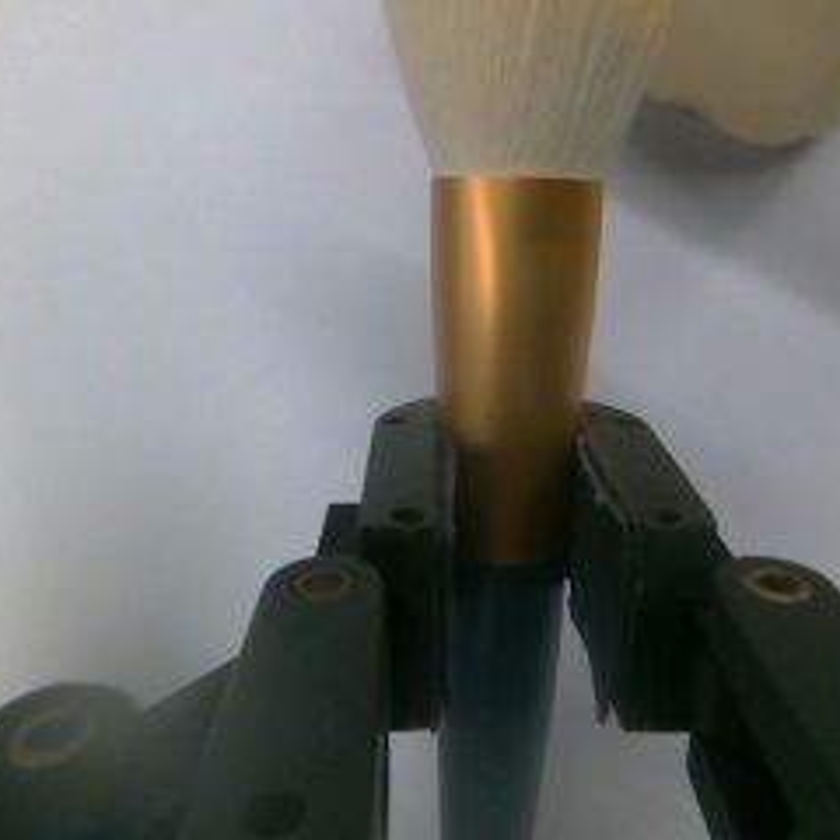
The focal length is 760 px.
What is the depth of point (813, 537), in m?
0.159
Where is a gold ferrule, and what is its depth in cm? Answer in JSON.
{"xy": [516, 225], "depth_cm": 7.4}
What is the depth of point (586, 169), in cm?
7.5
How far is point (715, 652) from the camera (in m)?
0.067
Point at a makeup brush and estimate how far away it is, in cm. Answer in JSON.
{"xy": [523, 68], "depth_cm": 7.0}
